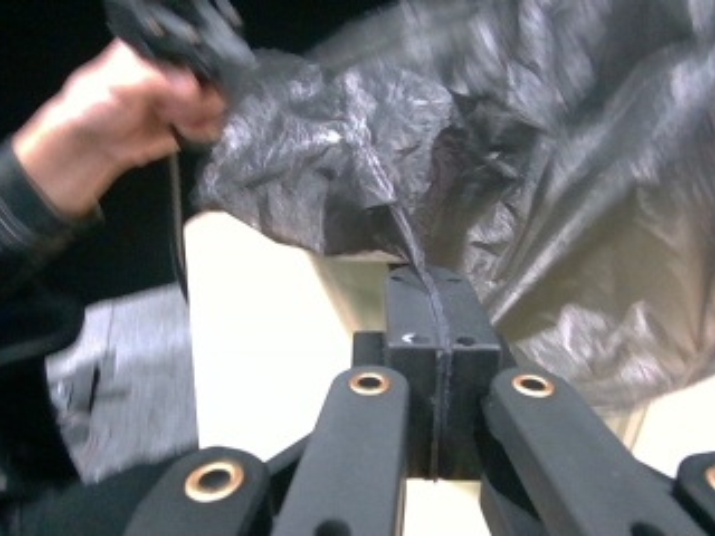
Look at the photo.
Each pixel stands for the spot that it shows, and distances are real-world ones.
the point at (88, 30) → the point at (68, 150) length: 849 mm
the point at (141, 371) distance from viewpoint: 1444 mm
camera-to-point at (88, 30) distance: 1017 mm
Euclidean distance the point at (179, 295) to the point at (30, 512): 1360 mm
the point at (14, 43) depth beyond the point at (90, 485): 597 mm
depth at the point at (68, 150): 358 mm
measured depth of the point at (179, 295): 1711 mm
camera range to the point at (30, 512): 401 mm
